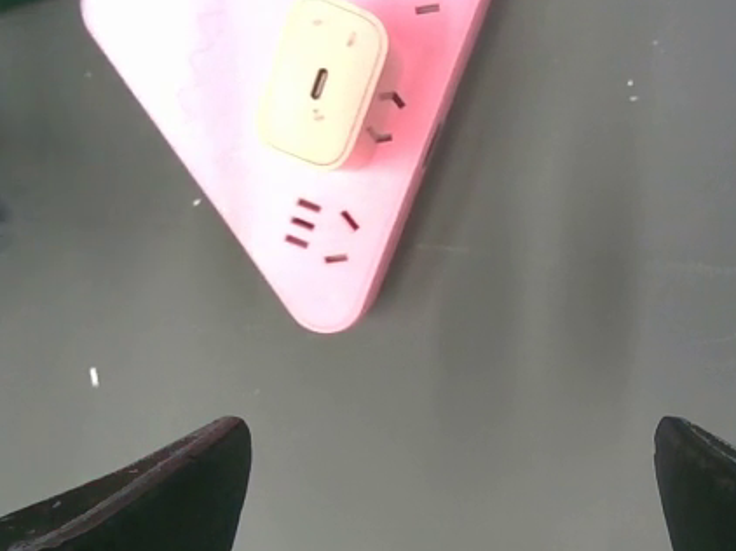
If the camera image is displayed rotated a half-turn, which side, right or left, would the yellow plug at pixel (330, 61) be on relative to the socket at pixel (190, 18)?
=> left
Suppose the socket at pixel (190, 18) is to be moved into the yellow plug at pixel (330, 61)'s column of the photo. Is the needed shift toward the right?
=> yes
